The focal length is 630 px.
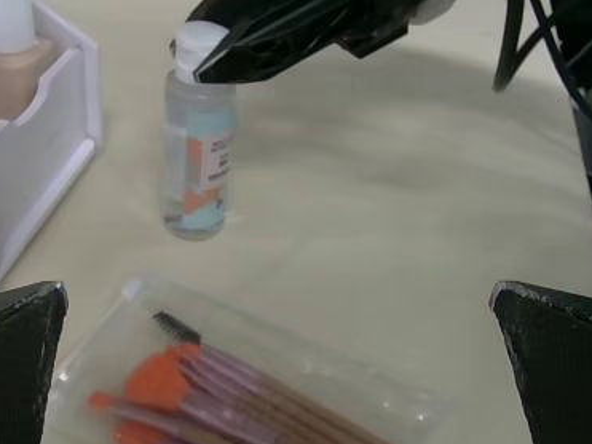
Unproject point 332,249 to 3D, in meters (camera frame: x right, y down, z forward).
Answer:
(0.019, 0.015, 0.335)

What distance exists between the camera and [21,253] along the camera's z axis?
28.1 cm

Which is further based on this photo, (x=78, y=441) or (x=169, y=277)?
(x=169, y=277)

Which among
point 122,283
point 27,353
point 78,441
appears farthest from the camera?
point 122,283

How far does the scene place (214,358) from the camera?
0.871 ft

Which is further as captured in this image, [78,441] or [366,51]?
[366,51]

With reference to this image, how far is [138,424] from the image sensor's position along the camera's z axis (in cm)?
23.8

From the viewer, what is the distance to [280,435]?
9.59 inches

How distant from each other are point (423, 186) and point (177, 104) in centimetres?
16.8

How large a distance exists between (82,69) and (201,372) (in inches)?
6.52

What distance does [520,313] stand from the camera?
0.323 ft

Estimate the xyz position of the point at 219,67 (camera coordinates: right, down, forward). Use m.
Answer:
(-0.033, -0.065, 0.263)

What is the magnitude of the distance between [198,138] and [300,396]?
127mm

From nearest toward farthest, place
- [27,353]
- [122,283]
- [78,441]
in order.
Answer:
[27,353], [78,441], [122,283]

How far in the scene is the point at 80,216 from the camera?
1.074ft

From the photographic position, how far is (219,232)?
33.3 cm

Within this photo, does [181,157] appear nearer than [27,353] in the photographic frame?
No

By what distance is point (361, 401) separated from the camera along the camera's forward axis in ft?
0.865

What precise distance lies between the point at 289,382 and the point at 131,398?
6.7 centimetres

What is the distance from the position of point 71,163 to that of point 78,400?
0.131 meters

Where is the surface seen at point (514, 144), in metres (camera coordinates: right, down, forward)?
(0.144, -0.051, 0.436)

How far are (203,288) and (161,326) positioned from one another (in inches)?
1.25

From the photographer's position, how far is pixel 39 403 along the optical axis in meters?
0.084
